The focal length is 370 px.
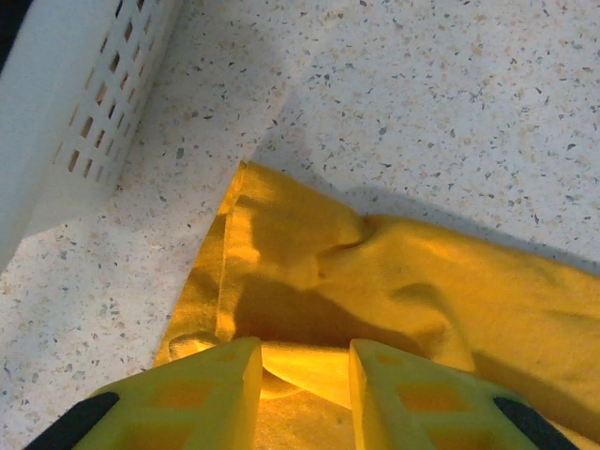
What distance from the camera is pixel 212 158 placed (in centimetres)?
16.9

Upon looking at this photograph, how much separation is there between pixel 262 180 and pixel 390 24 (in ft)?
0.342

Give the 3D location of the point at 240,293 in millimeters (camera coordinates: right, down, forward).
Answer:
(-24, 28, 149)

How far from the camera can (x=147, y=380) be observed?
69 mm

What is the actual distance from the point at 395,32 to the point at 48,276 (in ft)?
0.651

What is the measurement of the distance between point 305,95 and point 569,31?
0.448 ft

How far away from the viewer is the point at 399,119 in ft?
0.568

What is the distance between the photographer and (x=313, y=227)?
150 millimetres

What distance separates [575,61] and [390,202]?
118 mm

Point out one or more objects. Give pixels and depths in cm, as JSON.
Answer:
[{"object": "white basket", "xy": [66, 112], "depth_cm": 6.6}]

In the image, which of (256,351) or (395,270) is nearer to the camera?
(256,351)

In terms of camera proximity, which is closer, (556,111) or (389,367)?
(389,367)

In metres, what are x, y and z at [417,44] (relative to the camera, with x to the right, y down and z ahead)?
(0.057, -0.088, 0.177)

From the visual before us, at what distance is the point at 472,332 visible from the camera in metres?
0.157

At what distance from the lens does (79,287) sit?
16.2cm

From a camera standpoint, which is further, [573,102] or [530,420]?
[573,102]

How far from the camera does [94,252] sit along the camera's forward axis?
6.43 inches

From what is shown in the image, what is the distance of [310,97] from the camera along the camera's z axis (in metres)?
0.173
